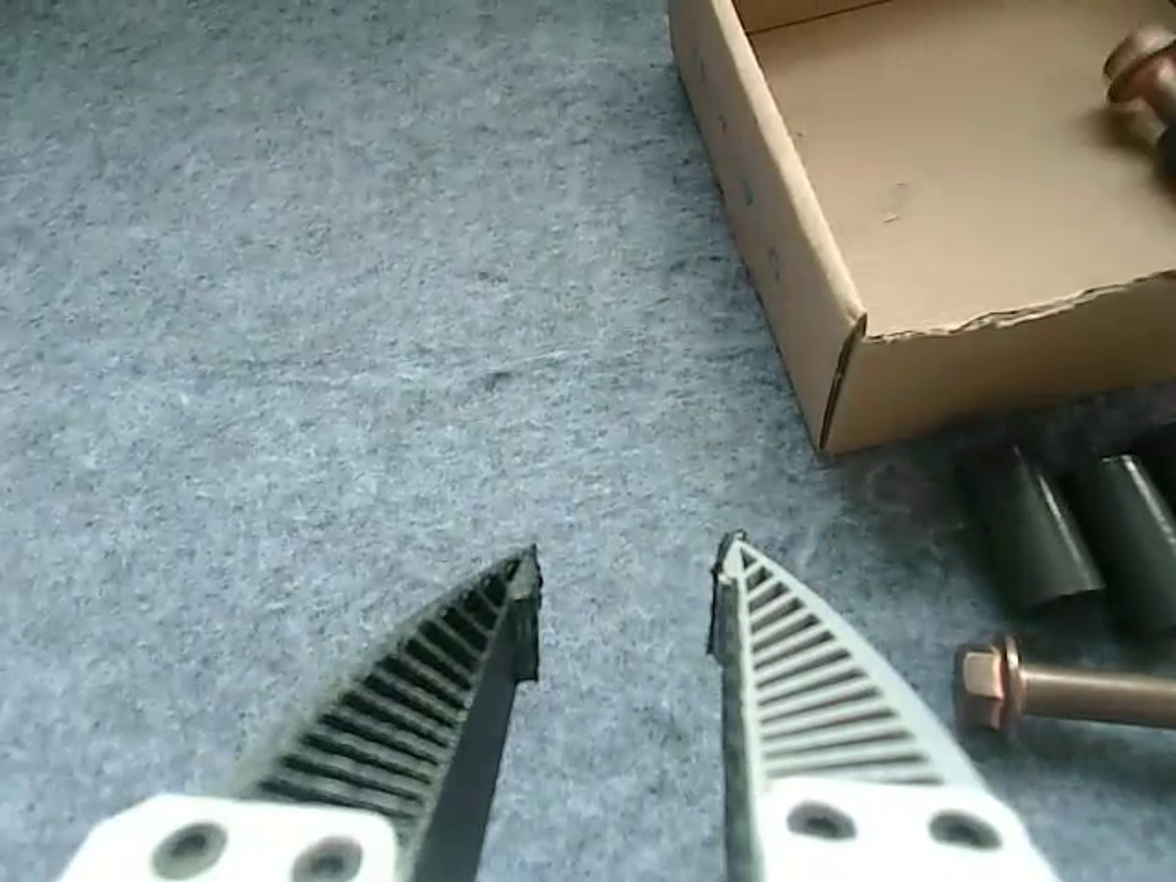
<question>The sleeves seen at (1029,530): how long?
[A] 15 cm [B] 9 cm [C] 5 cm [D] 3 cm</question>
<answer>D</answer>
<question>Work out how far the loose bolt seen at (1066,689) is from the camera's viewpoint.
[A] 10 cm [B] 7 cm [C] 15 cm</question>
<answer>C</answer>
